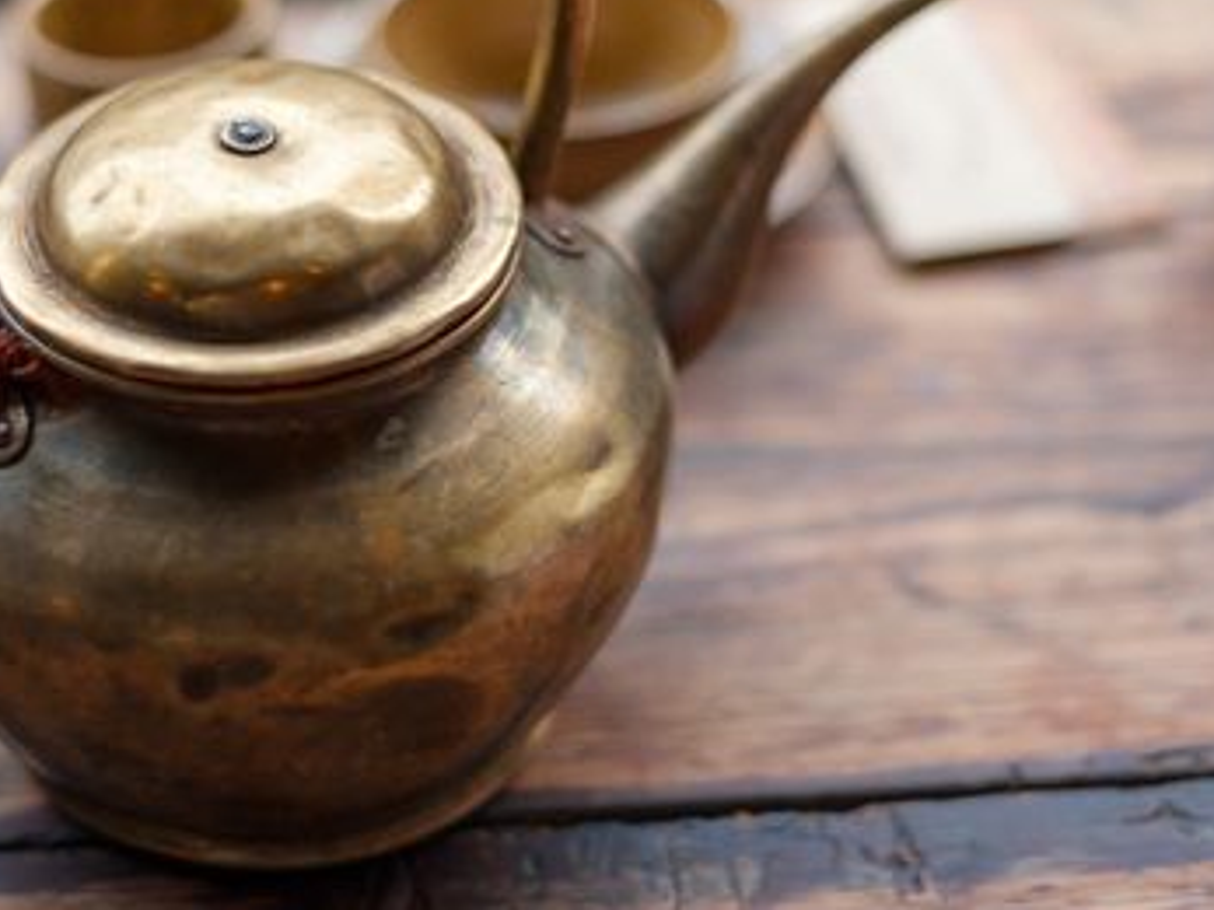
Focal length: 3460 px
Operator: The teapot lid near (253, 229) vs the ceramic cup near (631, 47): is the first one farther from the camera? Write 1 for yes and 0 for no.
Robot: 0
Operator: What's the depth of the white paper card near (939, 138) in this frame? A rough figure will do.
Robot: ~84 centimeters
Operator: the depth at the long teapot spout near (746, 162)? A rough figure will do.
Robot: ~68 centimeters
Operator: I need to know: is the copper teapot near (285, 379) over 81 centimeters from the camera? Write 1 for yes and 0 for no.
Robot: 0
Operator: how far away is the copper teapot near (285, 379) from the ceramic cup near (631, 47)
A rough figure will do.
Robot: ~28 centimeters
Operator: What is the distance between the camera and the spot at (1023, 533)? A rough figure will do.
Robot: ~72 centimeters
